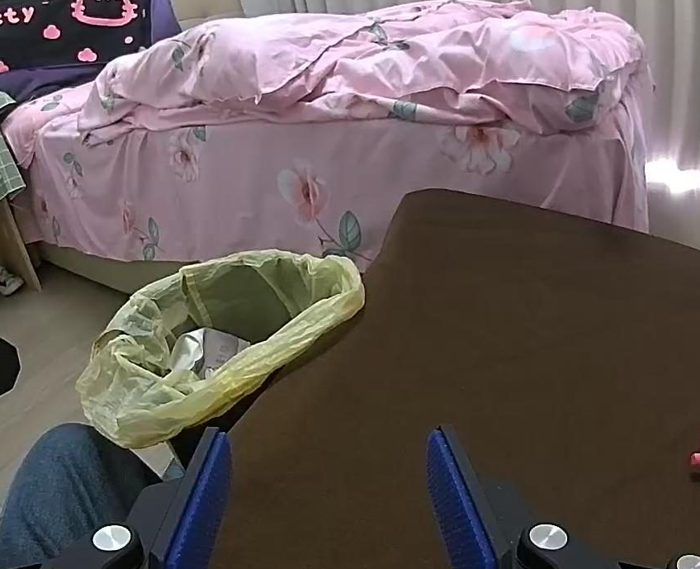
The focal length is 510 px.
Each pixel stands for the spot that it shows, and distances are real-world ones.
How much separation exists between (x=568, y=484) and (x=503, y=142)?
47.1 centimetres

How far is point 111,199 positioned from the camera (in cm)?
120.9

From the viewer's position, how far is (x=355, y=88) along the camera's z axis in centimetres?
74.4

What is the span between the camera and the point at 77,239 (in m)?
1.43

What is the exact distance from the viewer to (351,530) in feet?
0.79

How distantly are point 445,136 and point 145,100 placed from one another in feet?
2.19

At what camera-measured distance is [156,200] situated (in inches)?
43.01

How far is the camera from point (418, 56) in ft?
2.22

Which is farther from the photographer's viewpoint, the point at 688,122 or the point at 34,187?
the point at 688,122

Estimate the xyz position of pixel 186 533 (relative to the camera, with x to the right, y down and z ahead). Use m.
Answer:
(-0.029, 0.043, 0.079)

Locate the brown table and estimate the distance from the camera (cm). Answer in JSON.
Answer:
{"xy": [575, 378], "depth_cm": 33.5}

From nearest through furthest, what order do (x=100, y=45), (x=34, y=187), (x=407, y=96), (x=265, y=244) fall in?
(x=407, y=96) < (x=265, y=244) < (x=34, y=187) < (x=100, y=45)

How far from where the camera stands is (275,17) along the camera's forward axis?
0.82 m

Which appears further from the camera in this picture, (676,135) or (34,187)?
(676,135)

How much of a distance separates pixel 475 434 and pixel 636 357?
16.1 cm

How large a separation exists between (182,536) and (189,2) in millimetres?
2632

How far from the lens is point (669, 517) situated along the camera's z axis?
231mm

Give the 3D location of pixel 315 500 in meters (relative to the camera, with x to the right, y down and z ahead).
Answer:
(-0.018, 0.116, 0.257)
